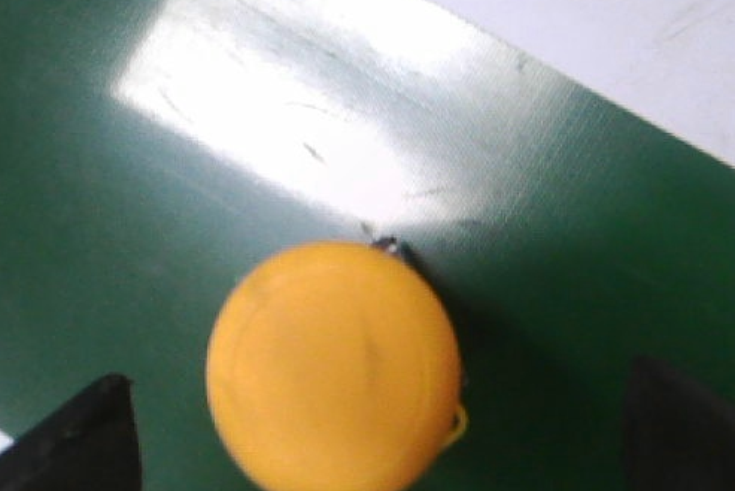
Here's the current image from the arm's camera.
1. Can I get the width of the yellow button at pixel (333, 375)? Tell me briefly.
The yellow button at pixel (333, 375) is roughly 4.0 cm across.
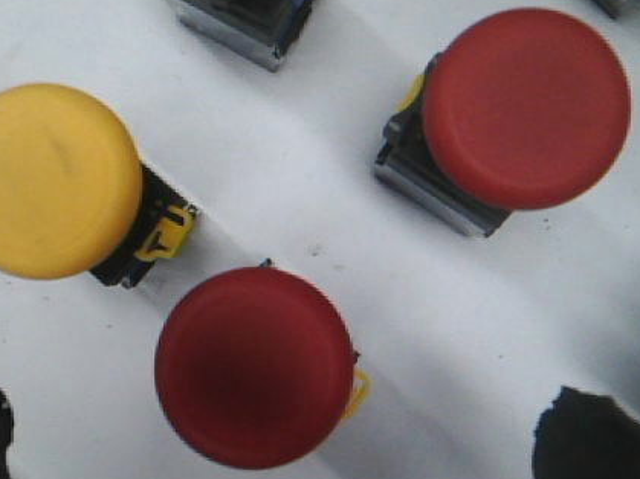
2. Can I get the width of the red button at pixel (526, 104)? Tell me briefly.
The red button at pixel (526, 104) is roughly 3.8 cm across.
